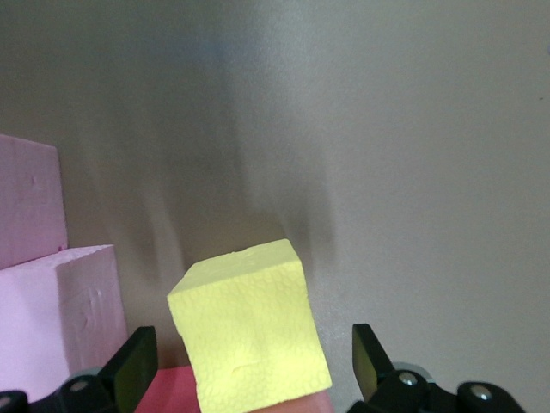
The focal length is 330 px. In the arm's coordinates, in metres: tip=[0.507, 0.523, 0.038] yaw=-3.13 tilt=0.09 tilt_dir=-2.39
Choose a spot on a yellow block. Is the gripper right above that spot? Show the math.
Yellow block: at (249, 335)
Spot straight below the gripper: (255, 329)
Offset right in the image: about -0.002 m
Offset up in the image: about 0.008 m
Image right, in the arm's axes = (cos(yaw), sin(yaw)) = (cos(-3.13), sin(-3.13)) = (-1.000, -0.012)
Image up, in the arm's axes = (-sin(yaw), cos(yaw)) = (0.012, -1.000)
Move = offset right * image right + offset up * image up = -0.002 * (-1.000, -0.012) + 0.008 * (0.012, -1.000) = (0.002, -0.008) m
Goal = tip + move = (0.507, 0.523) + (0.002, -0.008) = (0.509, 0.515) m
Length of the move = sqrt(0.002^2 + (-0.008)^2) = 0.008 m
Lined up (within 0.02 m)? 0.008 < 0.02, so yes
